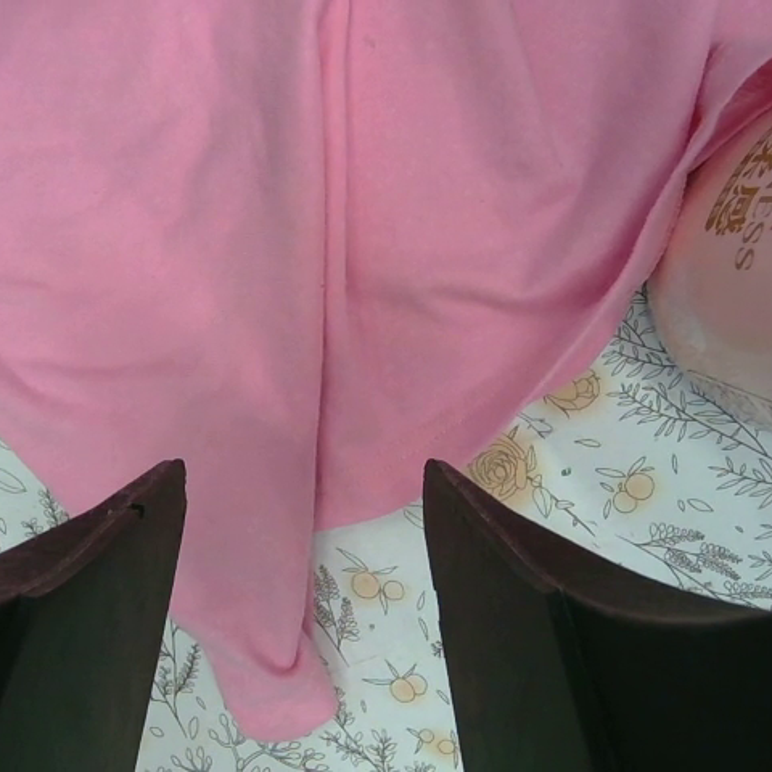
Measured against the claw, the pale labelled container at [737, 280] lies right.
Seen from the camera, the pale labelled container lies at a depth of 6.0 inches.
The horizontal offset in the image from the tool tip to the pink garment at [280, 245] is 0.3 inches to the left.
The axial distance from the jaws to the pink garment is 3.6 inches.
